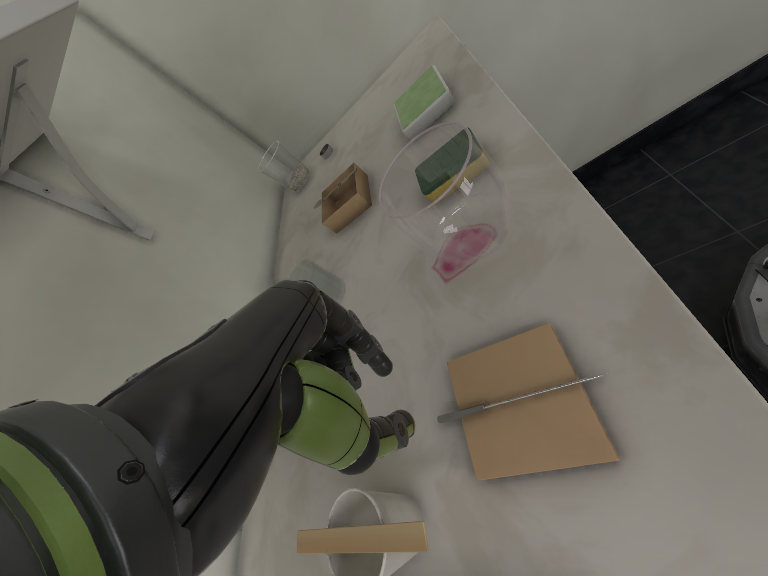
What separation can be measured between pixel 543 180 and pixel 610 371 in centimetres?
21.5

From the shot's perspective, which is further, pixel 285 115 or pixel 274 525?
pixel 285 115

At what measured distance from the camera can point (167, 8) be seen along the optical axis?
0.665m

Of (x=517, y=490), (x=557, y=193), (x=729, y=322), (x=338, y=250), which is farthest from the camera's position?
(x=729, y=322)

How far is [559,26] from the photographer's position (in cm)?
78.1

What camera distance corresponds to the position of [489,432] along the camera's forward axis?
0.254 meters

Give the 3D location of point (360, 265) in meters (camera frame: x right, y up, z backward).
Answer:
(-0.041, 0.039, -0.501)

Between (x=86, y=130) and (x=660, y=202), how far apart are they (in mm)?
1604

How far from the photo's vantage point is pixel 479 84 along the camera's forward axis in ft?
1.553

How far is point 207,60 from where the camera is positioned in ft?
2.459

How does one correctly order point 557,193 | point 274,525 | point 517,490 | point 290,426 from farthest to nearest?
point 274,525
point 557,193
point 517,490
point 290,426

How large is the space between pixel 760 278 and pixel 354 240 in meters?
0.886

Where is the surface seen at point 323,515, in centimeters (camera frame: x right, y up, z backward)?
(-7.5, -28.0, -35.5)

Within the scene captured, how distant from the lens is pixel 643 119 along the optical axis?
3.376 feet

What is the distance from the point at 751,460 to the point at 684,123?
1431 millimetres

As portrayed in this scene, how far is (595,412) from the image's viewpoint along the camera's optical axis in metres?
0.218

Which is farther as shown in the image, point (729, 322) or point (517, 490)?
point (729, 322)

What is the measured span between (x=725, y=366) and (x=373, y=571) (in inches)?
12.32

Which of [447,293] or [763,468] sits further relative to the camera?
[447,293]

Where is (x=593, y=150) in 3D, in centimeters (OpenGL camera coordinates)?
(80.5, 52.8, -110.7)

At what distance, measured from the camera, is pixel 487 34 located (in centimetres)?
77.6

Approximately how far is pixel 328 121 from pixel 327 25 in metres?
0.230

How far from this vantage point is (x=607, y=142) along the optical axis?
1086 mm
